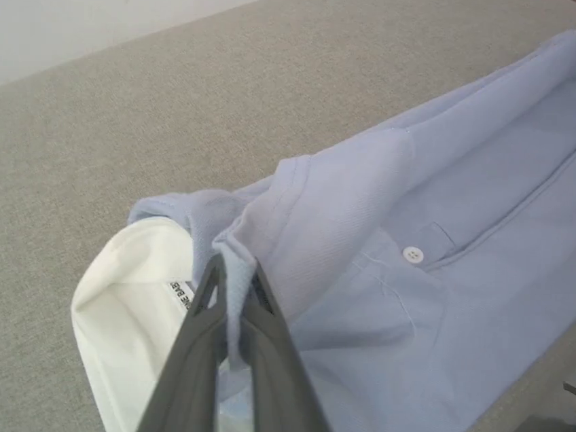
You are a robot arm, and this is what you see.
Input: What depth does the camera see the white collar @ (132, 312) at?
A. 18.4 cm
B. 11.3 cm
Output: A. 18.4 cm
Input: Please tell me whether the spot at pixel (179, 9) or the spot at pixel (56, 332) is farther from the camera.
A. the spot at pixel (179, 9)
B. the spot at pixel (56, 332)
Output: A. the spot at pixel (179, 9)
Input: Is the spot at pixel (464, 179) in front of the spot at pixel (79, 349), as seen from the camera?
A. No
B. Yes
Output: A. No
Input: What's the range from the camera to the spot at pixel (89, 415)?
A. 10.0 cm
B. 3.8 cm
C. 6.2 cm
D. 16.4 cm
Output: D. 16.4 cm
